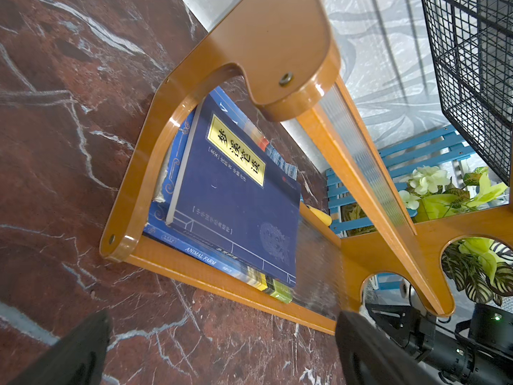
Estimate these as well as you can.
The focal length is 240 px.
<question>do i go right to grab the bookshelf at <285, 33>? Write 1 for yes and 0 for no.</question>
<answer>1</answer>
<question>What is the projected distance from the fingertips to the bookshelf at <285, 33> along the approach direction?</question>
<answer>about 0.072 m</answer>
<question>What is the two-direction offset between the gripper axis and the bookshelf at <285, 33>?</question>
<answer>right: 0.030 m and up: 0.099 m</answer>
